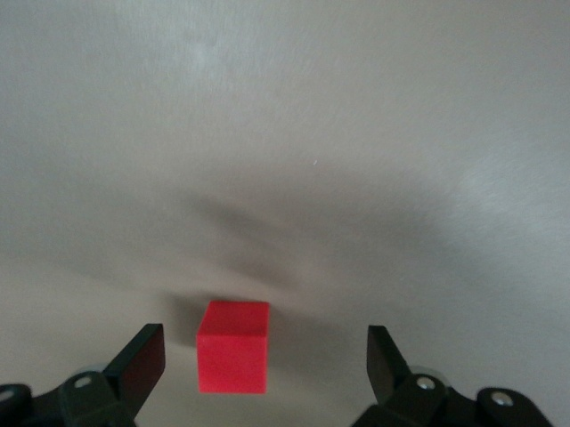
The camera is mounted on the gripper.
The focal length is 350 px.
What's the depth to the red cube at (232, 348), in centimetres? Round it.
Looks like 16 centimetres.
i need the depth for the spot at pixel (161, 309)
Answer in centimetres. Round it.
20 centimetres or so.
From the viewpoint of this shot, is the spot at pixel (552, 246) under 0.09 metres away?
no
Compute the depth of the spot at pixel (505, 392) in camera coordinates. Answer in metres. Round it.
I'd say 0.10 metres.
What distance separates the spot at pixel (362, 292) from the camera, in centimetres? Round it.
Close to 19 centimetres.
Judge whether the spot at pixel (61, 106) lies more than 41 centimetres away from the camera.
no
